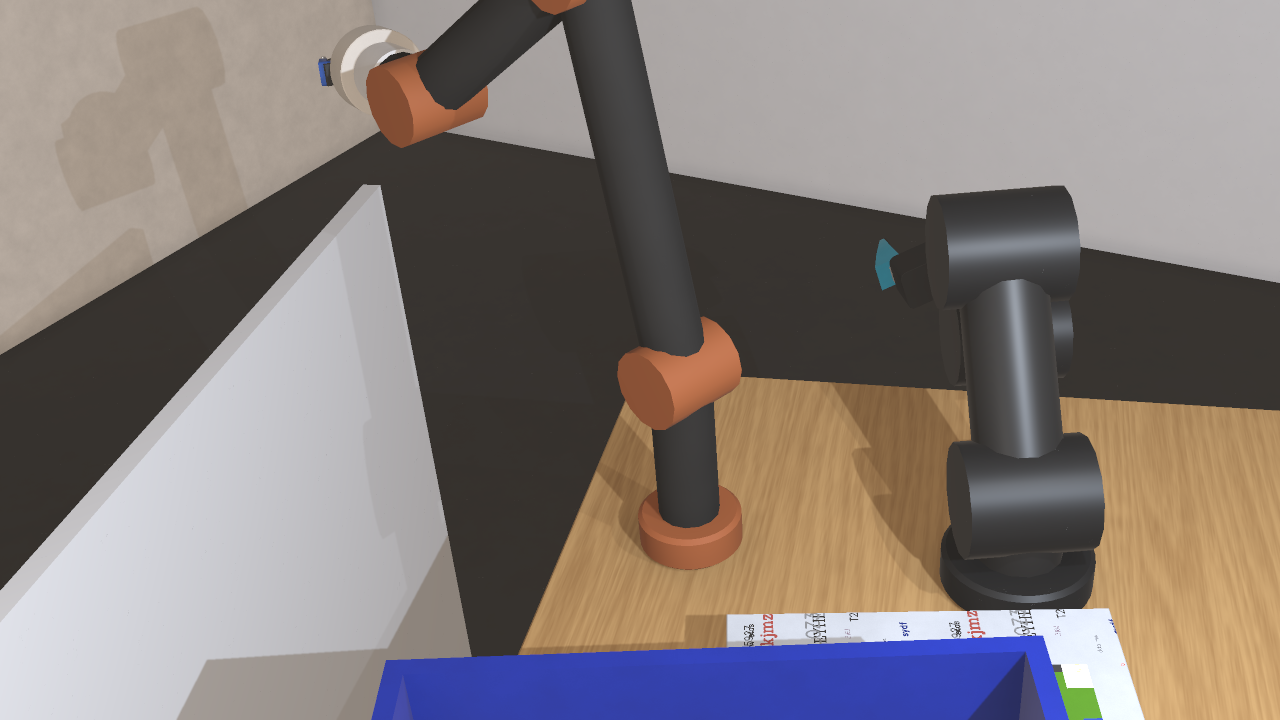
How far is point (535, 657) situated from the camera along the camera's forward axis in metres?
0.856

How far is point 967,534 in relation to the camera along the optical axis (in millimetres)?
1130

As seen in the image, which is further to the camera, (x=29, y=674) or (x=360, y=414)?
(x=360, y=414)

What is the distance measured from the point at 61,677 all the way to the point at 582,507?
49.4 cm

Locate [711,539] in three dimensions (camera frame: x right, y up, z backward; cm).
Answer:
(6.3, -15.8, -122.8)

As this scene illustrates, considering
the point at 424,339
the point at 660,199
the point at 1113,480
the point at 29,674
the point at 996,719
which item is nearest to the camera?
the point at 996,719

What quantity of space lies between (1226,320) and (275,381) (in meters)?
2.296

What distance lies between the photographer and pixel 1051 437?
1.125m

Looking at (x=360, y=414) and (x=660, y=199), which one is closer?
(x=660, y=199)

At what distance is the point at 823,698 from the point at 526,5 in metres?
0.559

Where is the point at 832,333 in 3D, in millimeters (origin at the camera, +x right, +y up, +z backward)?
(418, 57, -3035)

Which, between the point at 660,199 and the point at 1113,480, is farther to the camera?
the point at 1113,480

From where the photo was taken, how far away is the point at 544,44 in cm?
379.4

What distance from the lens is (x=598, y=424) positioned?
2812mm

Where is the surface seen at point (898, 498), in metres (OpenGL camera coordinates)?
(0.241, -0.129, -1.307)

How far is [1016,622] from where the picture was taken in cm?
108.0

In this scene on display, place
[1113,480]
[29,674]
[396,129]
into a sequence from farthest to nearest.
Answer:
[1113,480], [396,129], [29,674]

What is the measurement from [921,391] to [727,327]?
164.4 centimetres

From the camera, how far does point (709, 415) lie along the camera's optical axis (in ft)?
3.905

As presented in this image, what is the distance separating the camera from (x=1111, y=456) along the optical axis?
133.6 centimetres

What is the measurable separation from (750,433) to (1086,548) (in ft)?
1.250

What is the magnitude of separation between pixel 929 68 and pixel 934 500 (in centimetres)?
214.2

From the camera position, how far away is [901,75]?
3290mm
